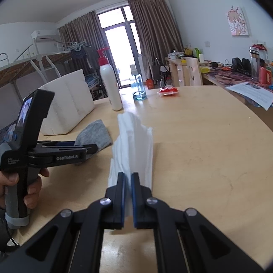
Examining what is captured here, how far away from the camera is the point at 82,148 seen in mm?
168

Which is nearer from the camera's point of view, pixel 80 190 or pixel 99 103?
pixel 80 190

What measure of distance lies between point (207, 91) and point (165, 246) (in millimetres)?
491

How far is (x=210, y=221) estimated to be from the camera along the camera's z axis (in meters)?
0.100

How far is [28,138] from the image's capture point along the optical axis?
0.113 meters

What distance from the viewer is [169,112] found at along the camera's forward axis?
0.312m

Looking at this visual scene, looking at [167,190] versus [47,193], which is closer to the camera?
[167,190]

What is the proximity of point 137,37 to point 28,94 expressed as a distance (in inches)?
121.71

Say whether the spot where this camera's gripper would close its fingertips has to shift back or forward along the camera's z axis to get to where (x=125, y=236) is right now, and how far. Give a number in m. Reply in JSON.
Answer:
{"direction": "back", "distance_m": 0.019}

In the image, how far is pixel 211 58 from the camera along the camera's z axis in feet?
4.489

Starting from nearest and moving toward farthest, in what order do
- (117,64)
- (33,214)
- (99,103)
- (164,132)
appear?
(33,214)
(164,132)
(99,103)
(117,64)

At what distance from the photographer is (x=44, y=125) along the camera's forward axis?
0.342 metres

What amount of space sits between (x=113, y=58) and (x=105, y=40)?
2.002 feet

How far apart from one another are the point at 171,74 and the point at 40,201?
111.88 inches

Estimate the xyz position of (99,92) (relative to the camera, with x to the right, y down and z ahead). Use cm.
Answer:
(-98.4, -120.1, 324.5)

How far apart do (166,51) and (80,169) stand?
3.560 meters

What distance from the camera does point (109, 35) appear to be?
2792 millimetres

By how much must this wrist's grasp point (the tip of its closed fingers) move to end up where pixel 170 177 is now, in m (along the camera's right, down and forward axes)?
(0.054, 0.011, 0.038)

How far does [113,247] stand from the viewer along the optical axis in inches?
3.86

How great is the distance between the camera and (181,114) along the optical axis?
0.972ft

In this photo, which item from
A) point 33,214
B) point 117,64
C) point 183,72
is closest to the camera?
point 33,214

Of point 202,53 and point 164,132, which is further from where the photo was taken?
point 202,53

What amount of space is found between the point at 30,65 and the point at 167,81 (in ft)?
8.887

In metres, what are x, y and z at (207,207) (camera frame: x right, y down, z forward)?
(0.084, 0.080, 0.115)

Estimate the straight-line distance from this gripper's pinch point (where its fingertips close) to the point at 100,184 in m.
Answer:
0.072

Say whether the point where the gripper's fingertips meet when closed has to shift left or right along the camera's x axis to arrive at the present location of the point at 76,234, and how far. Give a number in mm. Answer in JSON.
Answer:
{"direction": "left", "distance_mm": 25}

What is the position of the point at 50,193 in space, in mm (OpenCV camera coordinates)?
(-146, 98, 169)
